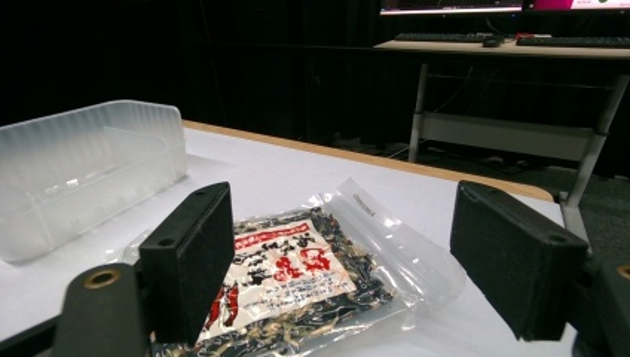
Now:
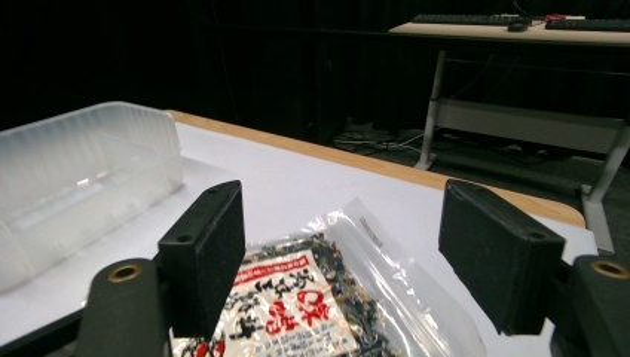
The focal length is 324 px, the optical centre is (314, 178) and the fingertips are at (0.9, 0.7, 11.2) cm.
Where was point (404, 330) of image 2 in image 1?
[397, 275]
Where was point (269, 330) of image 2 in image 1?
[277, 278]
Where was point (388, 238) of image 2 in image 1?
[379, 207]
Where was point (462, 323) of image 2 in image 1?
[449, 266]
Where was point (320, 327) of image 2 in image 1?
[322, 275]
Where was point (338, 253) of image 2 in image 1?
[335, 222]
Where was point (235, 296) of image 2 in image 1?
[244, 255]
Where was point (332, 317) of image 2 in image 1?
[332, 267]
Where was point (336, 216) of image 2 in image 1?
[331, 195]
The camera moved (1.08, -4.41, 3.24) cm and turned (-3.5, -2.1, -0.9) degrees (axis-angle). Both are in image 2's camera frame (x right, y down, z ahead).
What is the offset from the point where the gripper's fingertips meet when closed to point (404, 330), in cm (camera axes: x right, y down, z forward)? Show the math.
Same point in image 1: (397, 275)
Lens distortion: small
With the camera's turn undone = (397, 275) rotated by (3.5, 2.1, 0.9) degrees = (407, 256)
Parallax in y = 256 − 330 = -74 px
Pixels from centre = 256 − 178 = 78 px
Depth = (focal length × move down − pixels from centre × move ahead) / parallax = (324 × (-4.41) − 78 × 3.24) / (-74) = (-1428.84 − 252.72) / (-74) = -1681.56 / (-74) = 22.7 cm
Right of the camera = (x − centre x) × depth / focal length = (404 − 314) × 22.7 / 324 = 6.3 cm
Down from the camera = (y − centre y) × depth / focal length = (330 − 178) × 22.7 / 324 = 10.6 cm
Offset = (right, down, depth) − fingertips = (6.3, 10.6, 22.7) − (0.9, 0.7, 11.2) = (5.4, 9.9, 11.5) cm
Is that point where the fingertips would close? no
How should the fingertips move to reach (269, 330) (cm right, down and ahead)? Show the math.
Same point in image 1: (277, 278)
Lens distortion: small
With the camera's turn undone = (277, 278) rotated by (3.5, 2.1, 0.9) degrees = (288, 256)
Parallax in y = 256 − 330 = -74 px
Pixels from centre = 256 − 178 = 78 px
Depth = (focal length × move down − pixels from centre × move ahead) / parallax = (324 × (-4.41) − 78 × 3.24) / (-74) = (-1428.84 − 252.72) / (-74) = -1681.56 / (-74) = 22.7 cm
Right of the camera ≈ -3.2 cm
Down from the camera ≈ 10.8 cm
Offset = (right, down, depth) − fingertips = (-3.2, 10.8, 22.7) − (0.9, 0.7, 11.2) = (-4.1, 10.1, 11.5) cm
Is that point where the fingertips would close? no
